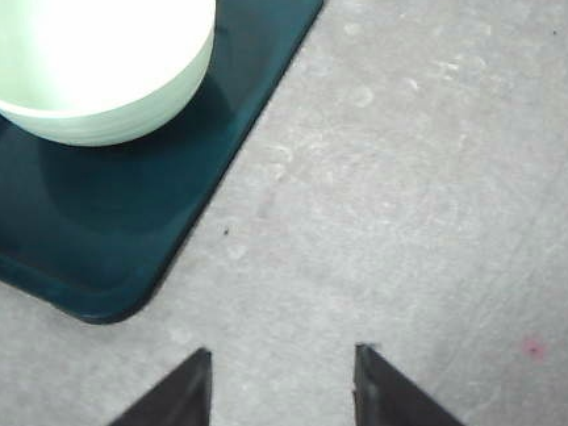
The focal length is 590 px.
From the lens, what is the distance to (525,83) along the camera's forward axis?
1.156ft

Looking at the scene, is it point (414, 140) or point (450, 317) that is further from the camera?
point (414, 140)

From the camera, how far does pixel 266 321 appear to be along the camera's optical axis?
286 mm

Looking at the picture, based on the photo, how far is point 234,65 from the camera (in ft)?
1.21

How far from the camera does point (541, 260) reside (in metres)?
0.29

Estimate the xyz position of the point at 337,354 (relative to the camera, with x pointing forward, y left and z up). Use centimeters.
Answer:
(27.6, -2.5, -6.6)

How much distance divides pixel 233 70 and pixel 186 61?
79mm

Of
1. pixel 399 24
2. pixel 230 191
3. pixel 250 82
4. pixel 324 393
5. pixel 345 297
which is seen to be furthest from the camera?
pixel 399 24

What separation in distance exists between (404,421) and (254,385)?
18.9cm

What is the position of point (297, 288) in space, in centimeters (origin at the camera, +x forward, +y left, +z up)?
(29.4, -0.7, -3.8)

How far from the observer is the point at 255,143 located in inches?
13.39

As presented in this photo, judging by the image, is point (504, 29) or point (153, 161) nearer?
point (153, 161)

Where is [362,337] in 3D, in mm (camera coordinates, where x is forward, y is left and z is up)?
(280, -37, -59)

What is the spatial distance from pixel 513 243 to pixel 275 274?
0.12m

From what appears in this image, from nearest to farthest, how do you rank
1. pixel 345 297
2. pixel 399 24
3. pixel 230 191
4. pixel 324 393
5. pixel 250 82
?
1. pixel 324 393
2. pixel 345 297
3. pixel 230 191
4. pixel 250 82
5. pixel 399 24

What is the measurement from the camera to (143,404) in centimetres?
9.7

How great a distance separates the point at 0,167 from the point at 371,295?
21.8cm

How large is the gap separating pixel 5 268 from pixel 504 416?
24.6 cm

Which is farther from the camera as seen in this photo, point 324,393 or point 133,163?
point 133,163

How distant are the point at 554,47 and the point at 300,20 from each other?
0.16 metres

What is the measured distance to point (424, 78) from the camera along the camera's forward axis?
0.36 m

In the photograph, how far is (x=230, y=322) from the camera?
11.30 inches

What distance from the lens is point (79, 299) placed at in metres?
0.29
